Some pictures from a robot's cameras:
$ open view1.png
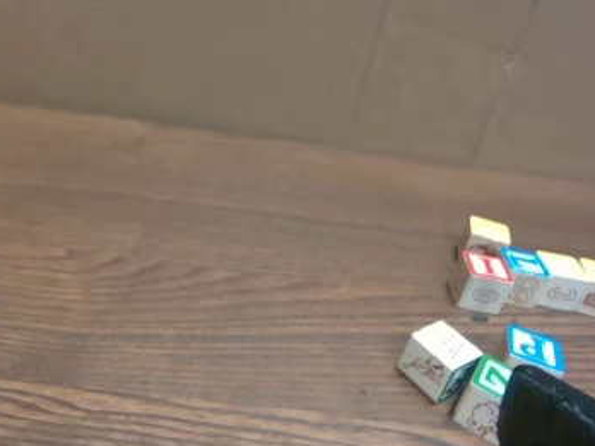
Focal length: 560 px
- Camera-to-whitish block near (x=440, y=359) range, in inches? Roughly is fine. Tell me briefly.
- Its depth is about 13 in.
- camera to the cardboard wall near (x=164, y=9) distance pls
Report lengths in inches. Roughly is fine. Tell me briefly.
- 21 in or so.
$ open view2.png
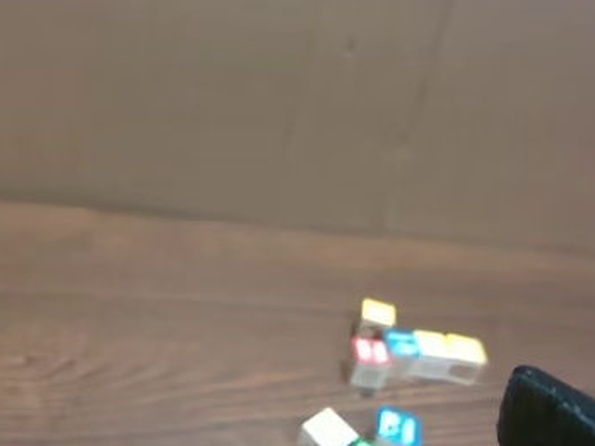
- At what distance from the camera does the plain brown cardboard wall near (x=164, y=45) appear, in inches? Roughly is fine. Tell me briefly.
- The depth is 23 in.
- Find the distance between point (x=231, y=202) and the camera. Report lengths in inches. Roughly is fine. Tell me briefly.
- 27 in.
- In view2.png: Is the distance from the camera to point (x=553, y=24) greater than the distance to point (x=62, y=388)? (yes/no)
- Yes.
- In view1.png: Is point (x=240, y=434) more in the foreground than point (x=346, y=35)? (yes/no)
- Yes.
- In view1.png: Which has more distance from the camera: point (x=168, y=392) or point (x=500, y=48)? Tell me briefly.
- Point (x=500, y=48) is further away.
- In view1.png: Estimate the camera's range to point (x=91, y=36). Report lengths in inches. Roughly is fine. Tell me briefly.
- Estimated at 21 in.
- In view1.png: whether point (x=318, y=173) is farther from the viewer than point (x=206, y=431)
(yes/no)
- Yes.
